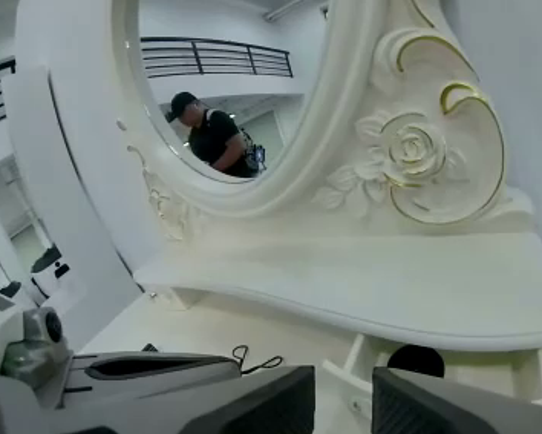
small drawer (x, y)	[498, 374]
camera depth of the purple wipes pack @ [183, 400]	not in view
